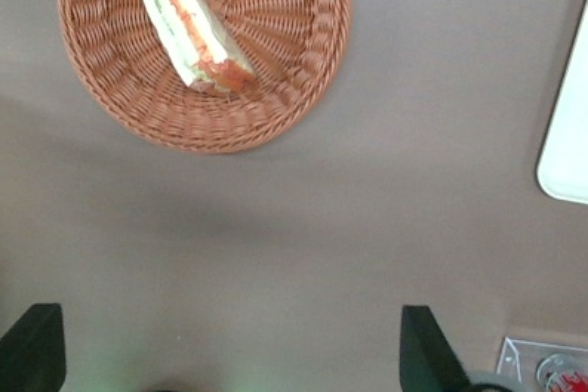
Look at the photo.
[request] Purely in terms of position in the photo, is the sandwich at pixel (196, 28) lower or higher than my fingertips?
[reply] Higher
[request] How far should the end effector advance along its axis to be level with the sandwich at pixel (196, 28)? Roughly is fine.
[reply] 39 centimeters
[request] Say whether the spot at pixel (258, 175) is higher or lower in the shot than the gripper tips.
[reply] Higher
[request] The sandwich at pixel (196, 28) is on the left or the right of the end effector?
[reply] Left
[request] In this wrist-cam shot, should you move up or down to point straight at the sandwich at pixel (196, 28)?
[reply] Up
